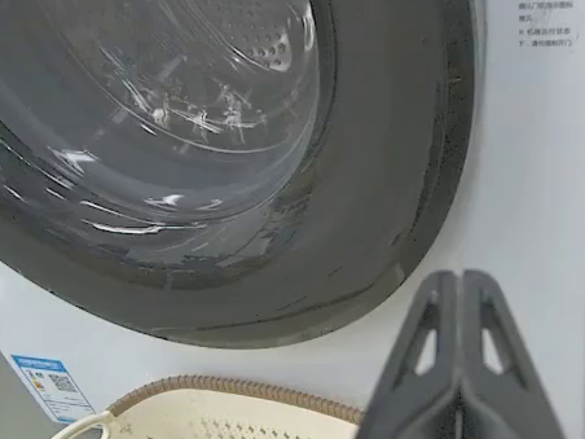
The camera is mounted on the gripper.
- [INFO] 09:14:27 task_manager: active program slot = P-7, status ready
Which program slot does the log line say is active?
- Slot P-7
- In this picture, how far from the camera is the door at (124, 52)? Measure in cm. Use a full sentence.
- The range from the camera to the door at (124, 52) is 50.2 centimeters.
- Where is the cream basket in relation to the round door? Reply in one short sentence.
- The cream basket is below the round door.
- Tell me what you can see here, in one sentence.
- I see the front of a white washing machine with a round glass door, a blue and white label, part of a cream basket with a brown rim, and my gray gripper.
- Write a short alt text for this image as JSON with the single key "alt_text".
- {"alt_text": "Close view of a white front-loading washing machine with a round dark-rimmed door, a cream basket below it and a gray gripper at the lower right."}
